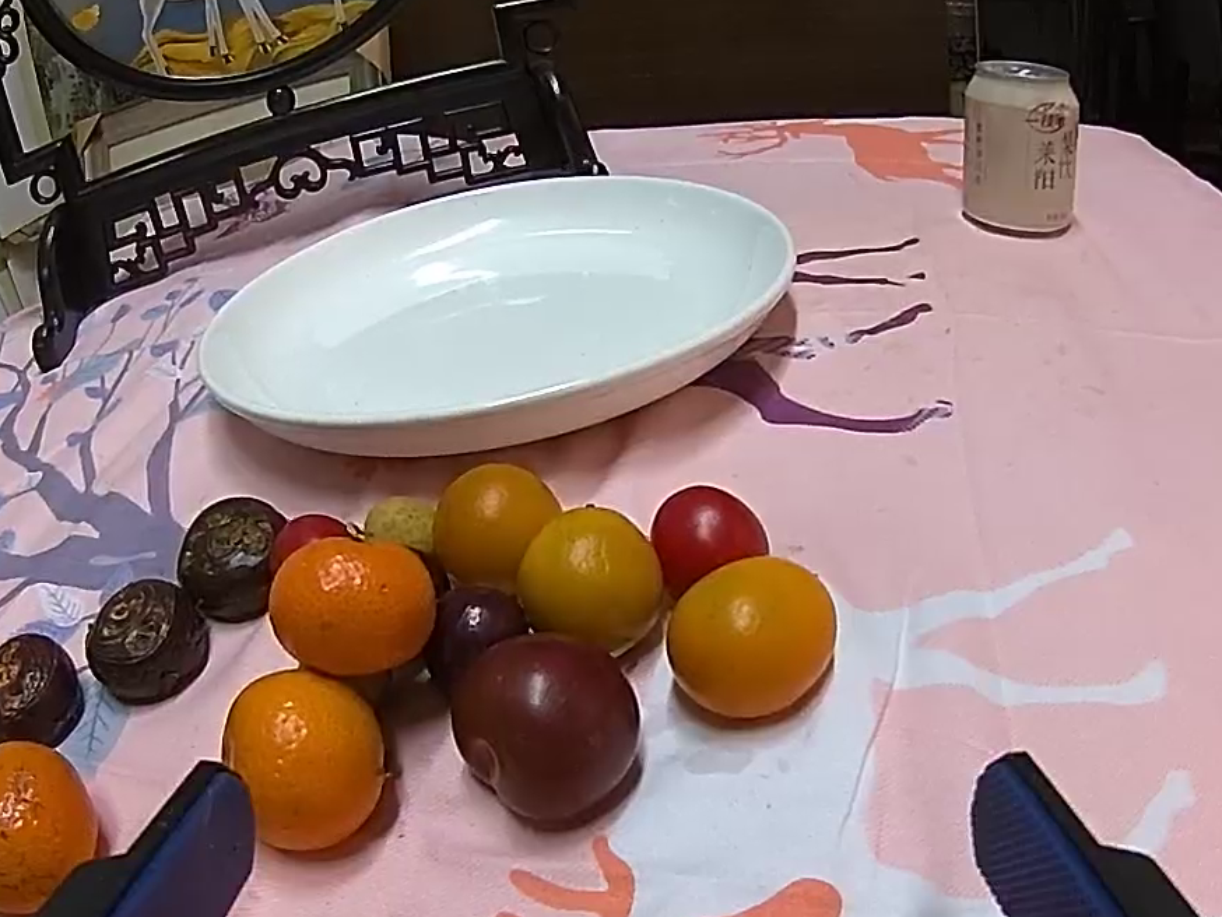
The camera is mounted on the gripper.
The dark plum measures 39 millimeters across.
